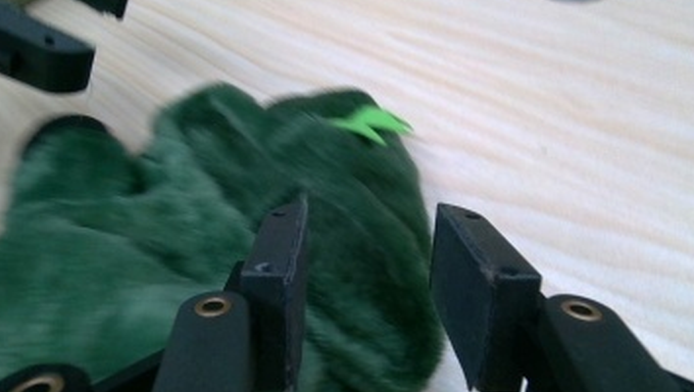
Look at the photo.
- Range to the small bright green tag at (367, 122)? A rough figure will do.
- 0.15 meters
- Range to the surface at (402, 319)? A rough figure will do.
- 0.13 meters
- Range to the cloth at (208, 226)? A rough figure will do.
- 0.13 meters
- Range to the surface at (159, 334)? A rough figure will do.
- 0.08 meters
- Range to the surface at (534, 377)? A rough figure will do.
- 0.07 meters
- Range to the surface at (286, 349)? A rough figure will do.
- 0.07 meters
